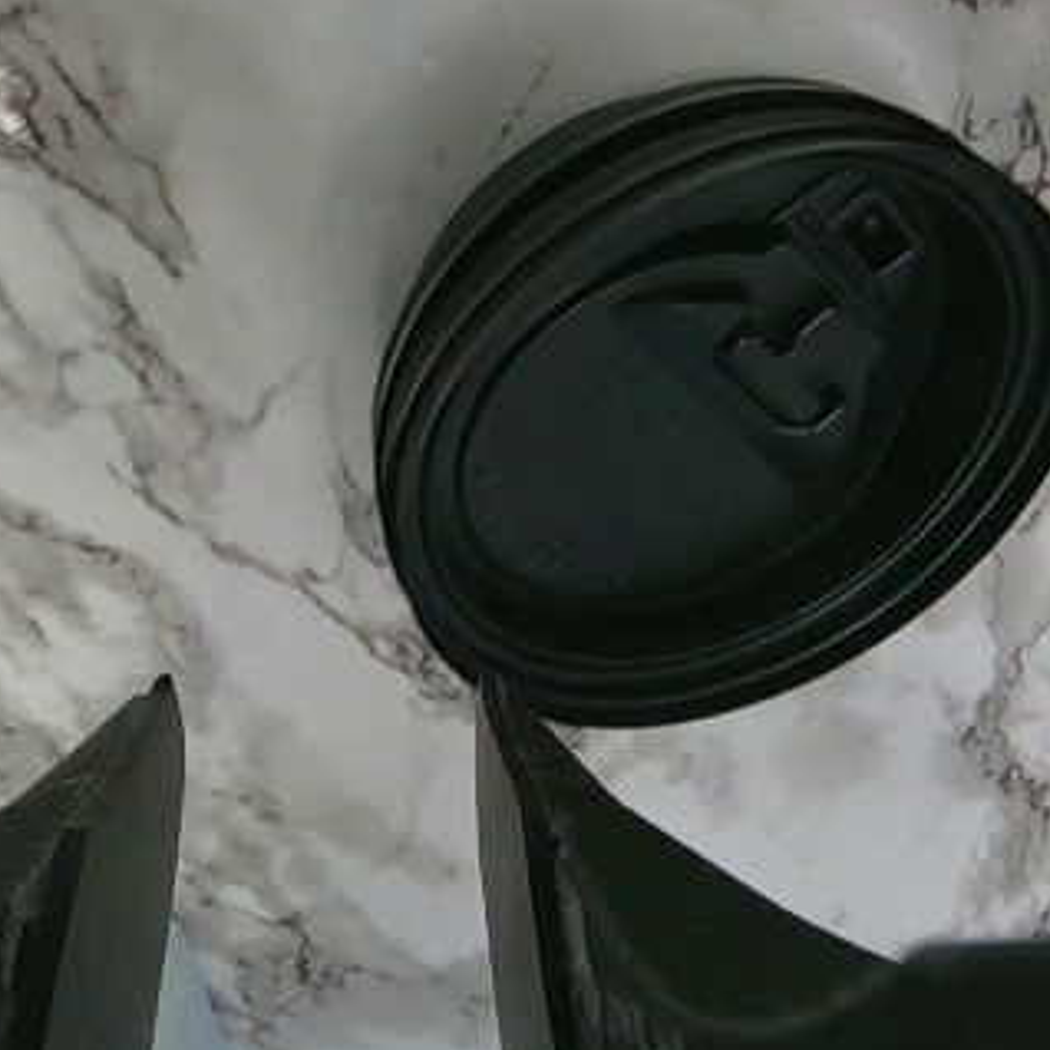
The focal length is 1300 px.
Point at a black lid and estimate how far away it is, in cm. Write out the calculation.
Position in the image: (741, 358)
Endpoints: (393, 548), (1048, 220)
Size in pixels = sqrt((1048 - 393)**2 + (548 - 220)**2) = 733 px
Actual size ~ 8.6 cm
Distance from the camera = focal length * actual size / size in pixels = 1300 * 8.6 / 733 = 15.3 cm
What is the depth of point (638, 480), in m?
0.168
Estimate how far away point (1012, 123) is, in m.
0.174
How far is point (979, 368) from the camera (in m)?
0.163
